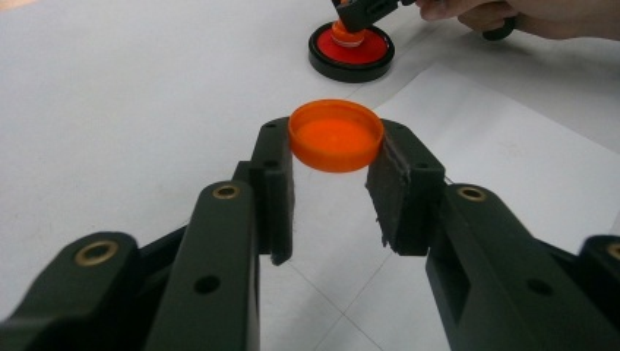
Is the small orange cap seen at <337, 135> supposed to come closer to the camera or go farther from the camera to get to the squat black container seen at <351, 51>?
farther
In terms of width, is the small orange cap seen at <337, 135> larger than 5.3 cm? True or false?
False
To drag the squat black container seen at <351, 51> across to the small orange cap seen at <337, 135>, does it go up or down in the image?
down
